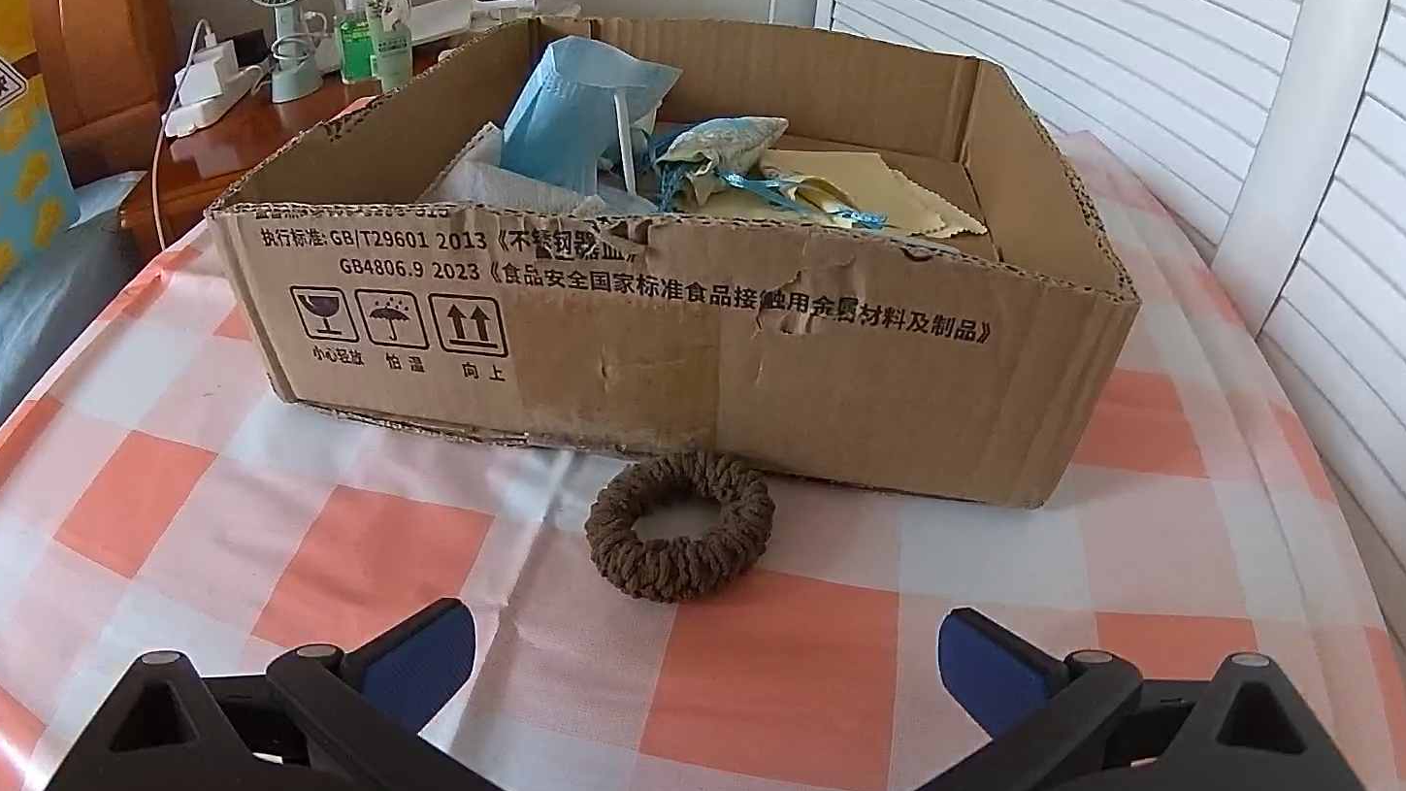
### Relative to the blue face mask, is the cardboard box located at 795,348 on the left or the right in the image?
right

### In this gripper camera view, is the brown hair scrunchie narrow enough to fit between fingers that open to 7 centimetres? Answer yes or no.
Yes

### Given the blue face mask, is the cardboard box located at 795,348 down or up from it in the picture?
down

